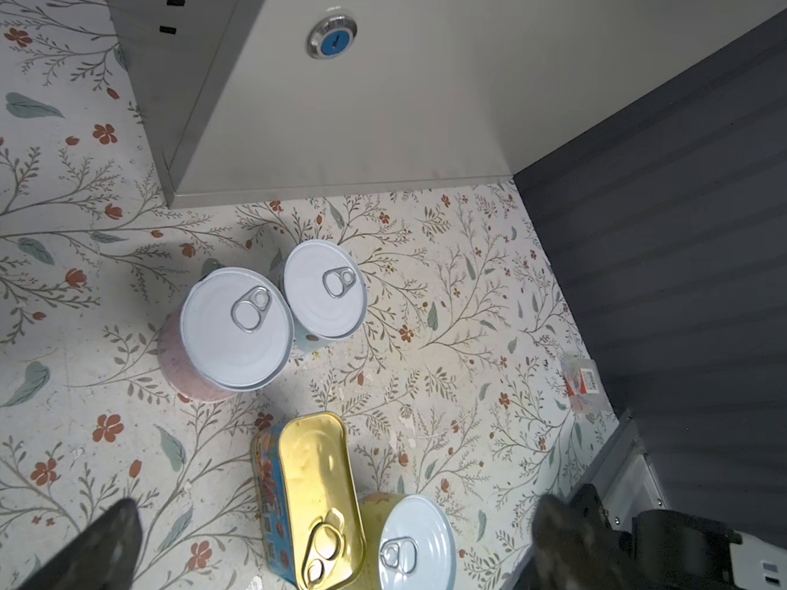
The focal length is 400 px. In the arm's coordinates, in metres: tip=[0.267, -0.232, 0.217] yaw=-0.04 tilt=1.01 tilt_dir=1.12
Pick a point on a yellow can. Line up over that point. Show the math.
Yellow can: at (414, 555)
Spot straight below the gripper: (153, 498)
Error right in the picture ≈ 0.166 m
Error up in the picture ≈ -0.034 m
Picture right, in the arm's axes = (cos(yaw), sin(yaw)) = (cos(-0.04), sin(-0.04)) = (0.999, -0.040)
Picture up, in the arm's axes = (-sin(yaw), cos(yaw)) = (0.040, 0.999)
Move = error right × picture right + error up × picture up = 0.166 × (0.999, -0.040) + (-0.034) × (0.040, 0.999) = (0.164, -0.041) m
Target = tip + move = (0.267, -0.232) + (0.164, -0.041) = (0.431, -0.273) m
Length of the move = √(0.164² + (-0.041)²) = 0.169 m
Already lined up (within 0.02 m)? 0.169 ≥ 0.02, so no
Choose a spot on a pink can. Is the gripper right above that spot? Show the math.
Pink can: at (235, 331)
Spot straight below the gripper: (153, 498)
Error right in the picture ≈ 0.021 m
Error up in the picture ≈ 0.089 m
Picture right, in the arm's axes = (cos(yaw), sin(yaw)) = (cos(-0.04), sin(-0.04)) = (0.999, -0.040)
Picture up, in the arm's axes = (-sin(yaw), cos(yaw)) = (0.040, 0.999)
Move = error right × picture right + error up × picture up = 0.021 × (0.999, -0.040) + 0.089 × (0.040, 0.999) = (0.025, 0.088) m
Target = tip + move = (0.267, -0.232) + (0.025, 0.088) = (0.292, -0.144) m
Length of the move = √(0.025² + 0.088²) = 0.091 m
Lined up (within 0.02 m)? 0.091 ≥ 0.02, so no
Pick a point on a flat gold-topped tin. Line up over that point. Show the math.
Flat gold-topped tin: at (318, 502)
Spot straight below the gripper: (153, 498)
Error right in the picture ≈ 0.092 m
Error up in the picture ≈ -0.002 m
Picture right, in the arm's axes = (cos(yaw), sin(yaw)) = (cos(-0.04), sin(-0.04)) = (0.999, -0.040)
Picture up, in the arm's axes = (-sin(yaw), cos(yaw)) = (0.040, 0.999)
Move = error right × picture right + error up × picture up = 0.092 × (0.999, -0.040) + (-0.002) × (0.040, 0.999) = (0.092, -0.006) m
Target = tip + move = (0.267, -0.232) + (0.092, -0.006) = (0.359, -0.238) m
Length of the move = √(0.092² + (-0.006)²) = 0.092 m
Already lined up (within 0.02 m)? 0.092 ≥ 0.02, so no
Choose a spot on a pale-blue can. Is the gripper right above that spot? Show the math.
Pale-blue can: at (323, 290)
Spot straight below the gripper: (153, 498)
Error right in the picture ≈ 0.086 m
Error up in the picture ≈ 0.132 m
Picture right, in the arm's axes = (cos(yaw), sin(yaw)) = (cos(-0.04), sin(-0.04)) = (0.999, -0.040)
Picture up, in the arm's axes = (-sin(yaw), cos(yaw)) = (0.040, 0.999)
Move = error right × picture right + error up × picture up = 0.086 × (0.999, -0.040) + 0.132 × (0.040, 0.999) = (0.091, 0.128) m
Target = tip + move = (0.267, -0.232) + (0.091, 0.128) = (0.358, -0.104) m
Length of the move = √(0.091² + 0.128²) = 0.157 m
Lined up (within 0.02 m)? 0.157 ≥ 0.02, so no
